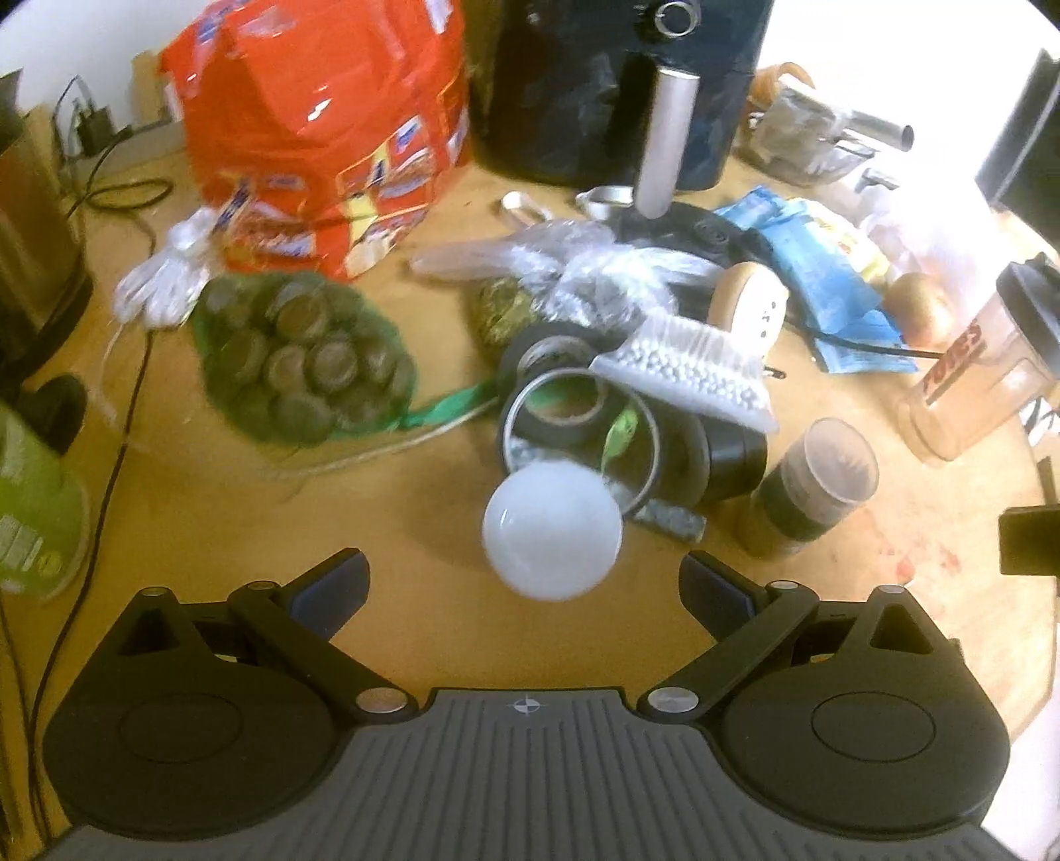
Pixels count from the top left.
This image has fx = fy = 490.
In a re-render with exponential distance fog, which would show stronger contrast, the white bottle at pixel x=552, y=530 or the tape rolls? the white bottle
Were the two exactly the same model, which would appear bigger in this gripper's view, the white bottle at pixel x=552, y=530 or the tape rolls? the white bottle
